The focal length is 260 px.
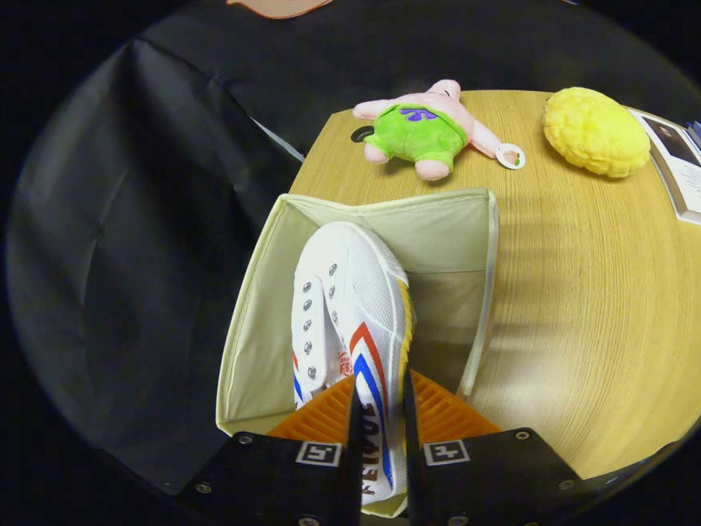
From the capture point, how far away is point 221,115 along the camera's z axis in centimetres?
68.3

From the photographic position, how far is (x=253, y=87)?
663 mm

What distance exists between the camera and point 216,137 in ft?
2.320

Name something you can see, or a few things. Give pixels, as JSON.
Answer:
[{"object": "open cream box", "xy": [249, 330]}, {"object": "plush toy", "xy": [418, 131]}, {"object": "light wooden table", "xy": [608, 306]}, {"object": "white shoe", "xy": [345, 321]}]

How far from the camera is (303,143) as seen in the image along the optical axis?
3.152 ft

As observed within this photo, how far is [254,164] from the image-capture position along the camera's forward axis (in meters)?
0.848

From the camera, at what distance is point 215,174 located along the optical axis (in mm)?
748

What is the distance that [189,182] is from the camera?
2.242ft
